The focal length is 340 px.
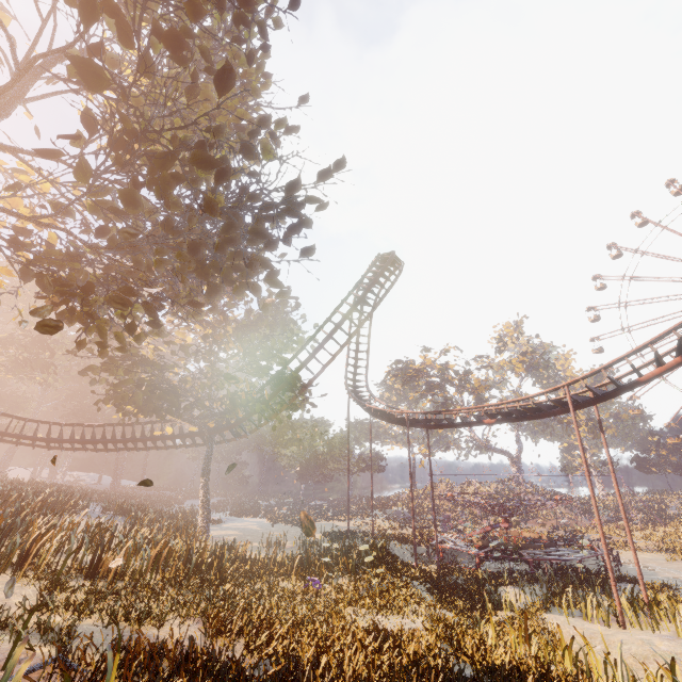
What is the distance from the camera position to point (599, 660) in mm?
8070

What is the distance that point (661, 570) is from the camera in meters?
22.2

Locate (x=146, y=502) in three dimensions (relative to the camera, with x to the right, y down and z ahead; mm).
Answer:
(-25450, 21127, 44625)

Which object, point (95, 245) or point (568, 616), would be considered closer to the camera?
point (95, 245)

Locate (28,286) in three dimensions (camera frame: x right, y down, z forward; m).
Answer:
(-37.09, -6.51, 40.44)

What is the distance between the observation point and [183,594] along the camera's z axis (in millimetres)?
9180

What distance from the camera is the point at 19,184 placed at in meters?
5.35

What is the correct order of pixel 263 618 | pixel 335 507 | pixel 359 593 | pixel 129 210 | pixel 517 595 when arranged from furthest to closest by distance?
pixel 335 507
pixel 517 595
pixel 359 593
pixel 263 618
pixel 129 210

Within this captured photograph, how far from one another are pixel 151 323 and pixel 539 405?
60.0 feet

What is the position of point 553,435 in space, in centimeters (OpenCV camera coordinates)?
(4691, 2081, 7525)

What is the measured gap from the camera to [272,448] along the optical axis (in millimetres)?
75000

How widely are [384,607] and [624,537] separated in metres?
38.9

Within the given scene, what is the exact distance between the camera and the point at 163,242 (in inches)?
277

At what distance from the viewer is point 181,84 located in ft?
28.4

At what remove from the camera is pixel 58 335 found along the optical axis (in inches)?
1768

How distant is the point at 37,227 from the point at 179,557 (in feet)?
41.9

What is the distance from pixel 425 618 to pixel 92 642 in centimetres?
888

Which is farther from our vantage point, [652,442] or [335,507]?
[652,442]

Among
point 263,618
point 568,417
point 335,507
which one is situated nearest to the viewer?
point 263,618

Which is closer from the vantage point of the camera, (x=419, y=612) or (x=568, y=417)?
(x=419, y=612)

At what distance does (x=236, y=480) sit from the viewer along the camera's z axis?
258 feet

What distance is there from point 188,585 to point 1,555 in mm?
5453

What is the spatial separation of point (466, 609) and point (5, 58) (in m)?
24.6
